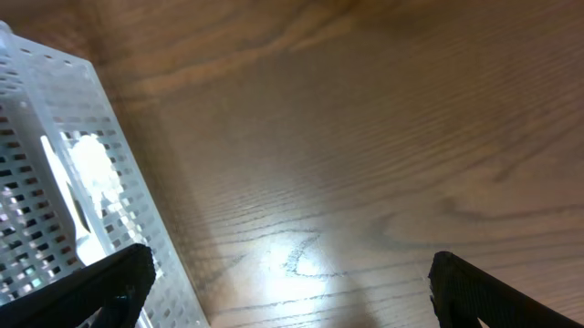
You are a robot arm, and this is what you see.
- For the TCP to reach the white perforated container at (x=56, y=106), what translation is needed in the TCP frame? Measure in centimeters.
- Left by 17.9 cm, up by 1.8 cm and forward by 14.8 cm
